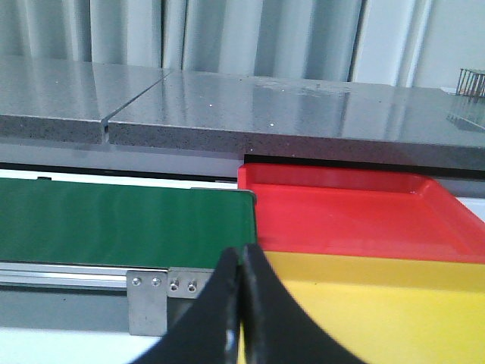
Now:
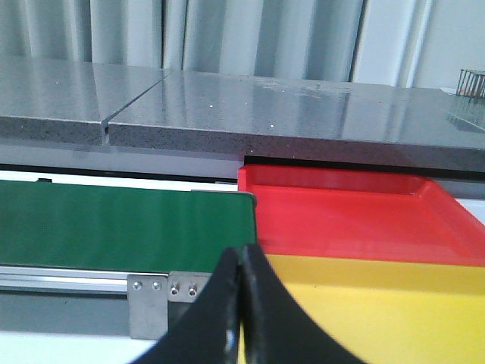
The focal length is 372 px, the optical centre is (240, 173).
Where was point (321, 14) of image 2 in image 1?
[321, 14]
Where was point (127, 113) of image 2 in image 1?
[127, 112]
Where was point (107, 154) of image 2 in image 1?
[107, 153]
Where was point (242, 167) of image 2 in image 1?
[242, 165]
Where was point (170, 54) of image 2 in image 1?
[170, 55]
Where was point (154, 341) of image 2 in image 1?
[153, 339]
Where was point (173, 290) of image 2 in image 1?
[173, 286]
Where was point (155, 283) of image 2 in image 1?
[155, 279]
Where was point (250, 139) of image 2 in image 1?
[250, 137]
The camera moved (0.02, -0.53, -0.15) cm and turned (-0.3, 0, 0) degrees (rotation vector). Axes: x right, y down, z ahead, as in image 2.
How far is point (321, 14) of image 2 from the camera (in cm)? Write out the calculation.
In image 1: (321, 14)
Lens distortion: small
Corrected for the turn = (321, 14) rotated by (0.3, 0, 0) degrees = (321, 12)
Disparity in y = 12 - 14 = -2 px, too small to triangulate
Depth by eye: about 113.1 cm
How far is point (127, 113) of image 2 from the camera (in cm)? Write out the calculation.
In image 1: (127, 112)
Lens distortion: small
Corrected for the turn = (127, 112) rotated by (0.3, 0, 0) degrees = (127, 110)
Disparity in y = 110 - 113 = -3 px, too small to triangulate
Depth by eye: about 64.5 cm
